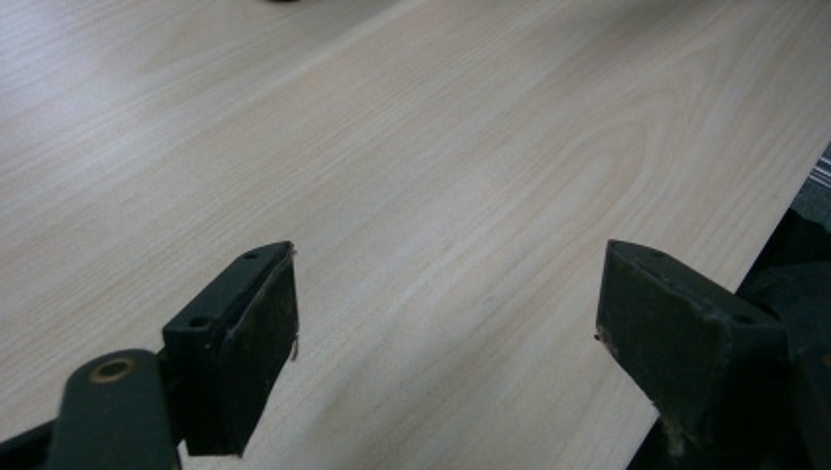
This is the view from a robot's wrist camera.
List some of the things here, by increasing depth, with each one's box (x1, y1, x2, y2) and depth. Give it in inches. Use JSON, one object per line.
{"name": "black object", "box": [598, 241, 831, 470], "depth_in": 2.9}
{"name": "black object", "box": [0, 243, 298, 470], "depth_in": 3.0}

